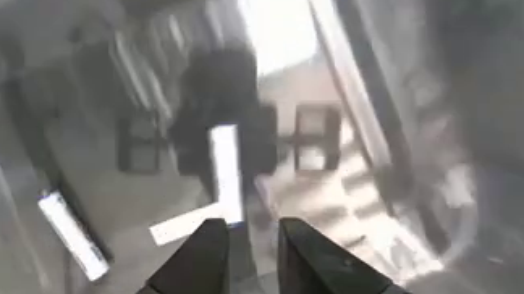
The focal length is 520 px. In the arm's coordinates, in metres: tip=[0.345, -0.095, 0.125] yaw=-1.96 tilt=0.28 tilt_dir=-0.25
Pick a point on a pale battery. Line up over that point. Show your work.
Pale battery: pixel (225, 167)
Going straight down, the gripper lands at: (230, 171)
Error right in the picture ≈ -0.003 m
Error up in the picture ≈ 0.001 m
Picture right, in the arm's axes = (cos(yaw), sin(yaw)) = (cos(-1.96), sin(-1.96)) = (-0.379, -0.925)
Picture up, in the arm's axes = (-sin(yaw), cos(yaw)) = (0.925, -0.379)
Move = error right * picture right + error up * picture up = -0.003 * (-0.379, -0.925) + 0.001 * (0.925, -0.379) = (0.002, 0.002) m
New position = tip + move = (0.345, -0.095) + (0.002, 0.002) = (0.347, -0.093) m
Distance to move = sqrt(0.002^2 + 0.002^2) = 0.003 m
Lined up before the move (within 0.02 m)? 0.003 < 0.02, so yes
